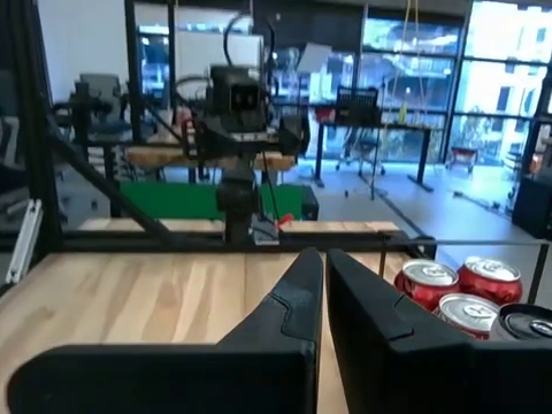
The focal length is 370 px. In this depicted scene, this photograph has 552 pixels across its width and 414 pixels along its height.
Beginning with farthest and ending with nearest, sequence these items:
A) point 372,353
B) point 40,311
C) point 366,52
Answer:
point 366,52 → point 40,311 → point 372,353

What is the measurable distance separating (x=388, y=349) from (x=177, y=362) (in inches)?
1.38

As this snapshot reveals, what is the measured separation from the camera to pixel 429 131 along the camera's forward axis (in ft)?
12.547

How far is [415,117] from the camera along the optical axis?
3851mm

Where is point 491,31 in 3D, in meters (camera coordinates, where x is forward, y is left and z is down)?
(3.710, -2.215, -1.803)

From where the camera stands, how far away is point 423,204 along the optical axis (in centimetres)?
339.1

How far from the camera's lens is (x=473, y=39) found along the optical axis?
3.728 meters

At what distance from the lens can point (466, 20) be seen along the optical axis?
368.9 cm

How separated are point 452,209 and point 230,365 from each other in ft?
11.885

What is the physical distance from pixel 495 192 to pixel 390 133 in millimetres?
1224

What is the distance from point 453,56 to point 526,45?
2.528 feet

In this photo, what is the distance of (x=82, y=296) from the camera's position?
574 millimetres

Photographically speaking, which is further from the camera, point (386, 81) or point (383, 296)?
point (386, 81)

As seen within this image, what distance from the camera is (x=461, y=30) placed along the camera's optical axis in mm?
3703

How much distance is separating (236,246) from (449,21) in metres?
4.021

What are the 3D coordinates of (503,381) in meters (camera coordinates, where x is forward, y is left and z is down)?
(0.034, -0.022, 0.017)

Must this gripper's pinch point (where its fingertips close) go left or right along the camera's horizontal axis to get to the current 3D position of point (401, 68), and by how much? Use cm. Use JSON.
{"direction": "right", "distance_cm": 126.5}

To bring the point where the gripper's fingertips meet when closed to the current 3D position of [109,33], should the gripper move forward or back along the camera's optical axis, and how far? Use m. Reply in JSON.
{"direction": "forward", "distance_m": 3.117}

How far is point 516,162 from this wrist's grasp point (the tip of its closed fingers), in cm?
447.3

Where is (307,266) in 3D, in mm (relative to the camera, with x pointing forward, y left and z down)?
(92, -8, 14)

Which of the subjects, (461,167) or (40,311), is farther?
(461,167)

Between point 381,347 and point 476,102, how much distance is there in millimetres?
4456

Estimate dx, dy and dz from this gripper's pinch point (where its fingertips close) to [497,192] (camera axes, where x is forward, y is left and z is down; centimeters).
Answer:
(360.5, -225.1, -16.6)

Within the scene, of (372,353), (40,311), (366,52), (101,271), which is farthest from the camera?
(366,52)

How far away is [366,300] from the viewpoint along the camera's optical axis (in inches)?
2.85

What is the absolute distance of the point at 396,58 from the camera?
372.3 centimetres

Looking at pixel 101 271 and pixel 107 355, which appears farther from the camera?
pixel 101 271
